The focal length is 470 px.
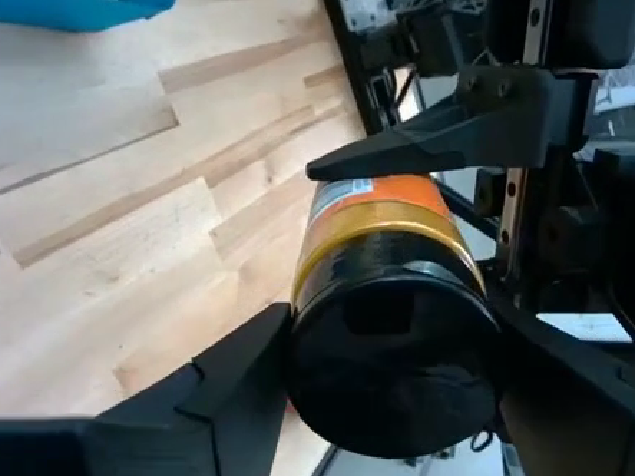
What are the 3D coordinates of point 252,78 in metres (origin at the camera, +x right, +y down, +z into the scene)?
(-0.062, -0.155, 0.455)

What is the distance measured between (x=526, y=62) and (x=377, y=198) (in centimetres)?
8.4

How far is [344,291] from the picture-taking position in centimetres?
8.4

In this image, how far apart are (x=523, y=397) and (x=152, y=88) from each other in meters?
0.358

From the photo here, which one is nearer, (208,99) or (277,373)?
(277,373)

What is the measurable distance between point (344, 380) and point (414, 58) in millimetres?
536

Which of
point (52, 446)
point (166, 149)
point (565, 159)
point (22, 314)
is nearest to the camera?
point (52, 446)

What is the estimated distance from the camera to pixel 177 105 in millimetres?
383

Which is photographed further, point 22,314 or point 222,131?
point 222,131

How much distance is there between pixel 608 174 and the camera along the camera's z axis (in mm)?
148

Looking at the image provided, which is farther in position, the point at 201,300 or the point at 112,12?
the point at 201,300

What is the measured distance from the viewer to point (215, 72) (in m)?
0.418

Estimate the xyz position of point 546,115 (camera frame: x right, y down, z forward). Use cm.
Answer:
(7.1, -3.8, 13.9)

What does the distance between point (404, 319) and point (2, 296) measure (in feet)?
0.907

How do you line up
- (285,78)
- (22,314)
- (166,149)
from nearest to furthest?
1. (22,314)
2. (166,149)
3. (285,78)

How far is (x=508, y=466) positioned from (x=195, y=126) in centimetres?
237.5

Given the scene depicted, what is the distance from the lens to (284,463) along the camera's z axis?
44.3 centimetres

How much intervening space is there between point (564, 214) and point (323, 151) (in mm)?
399

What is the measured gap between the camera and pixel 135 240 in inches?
13.60

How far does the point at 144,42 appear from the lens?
0.363 m

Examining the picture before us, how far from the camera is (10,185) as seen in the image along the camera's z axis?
28.5cm

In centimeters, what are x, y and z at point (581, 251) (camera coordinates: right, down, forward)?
(9.1, 0.5, 15.4)

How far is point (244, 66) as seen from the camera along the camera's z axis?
1.462 ft
